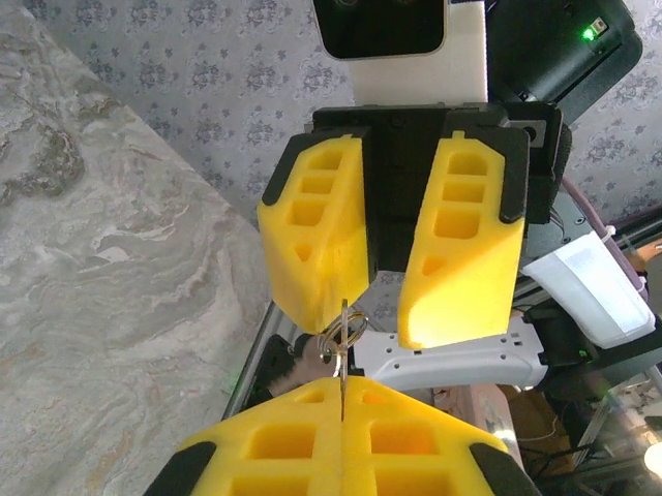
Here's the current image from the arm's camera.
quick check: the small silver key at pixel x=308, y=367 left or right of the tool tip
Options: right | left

left

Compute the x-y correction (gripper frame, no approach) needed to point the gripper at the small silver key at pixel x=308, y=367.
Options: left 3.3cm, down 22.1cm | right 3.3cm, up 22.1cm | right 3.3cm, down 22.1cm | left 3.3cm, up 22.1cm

left 3.3cm, down 22.1cm

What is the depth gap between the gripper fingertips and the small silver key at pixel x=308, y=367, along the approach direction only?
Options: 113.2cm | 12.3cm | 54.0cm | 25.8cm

25.8cm

